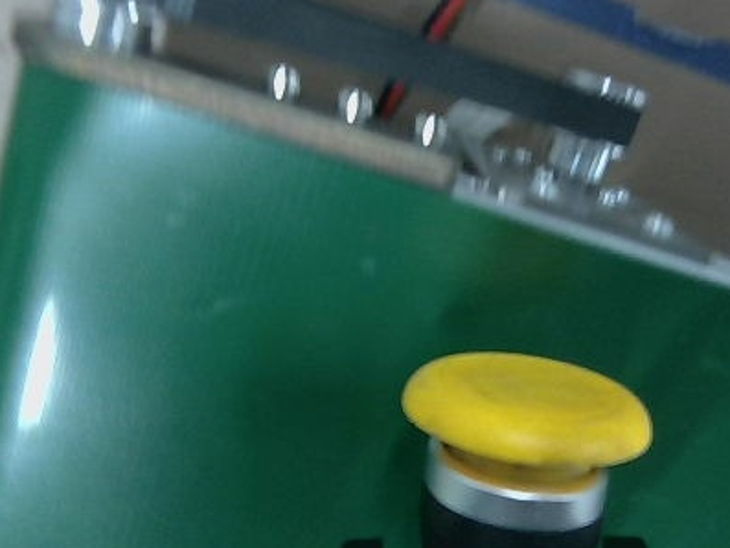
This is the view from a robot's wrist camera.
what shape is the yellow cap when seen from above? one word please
round
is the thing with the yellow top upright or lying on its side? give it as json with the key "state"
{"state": "upright"}
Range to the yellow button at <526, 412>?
approximately 13.8 cm
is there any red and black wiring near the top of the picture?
yes, near the top
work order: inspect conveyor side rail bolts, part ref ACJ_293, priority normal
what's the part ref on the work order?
ACJ_293
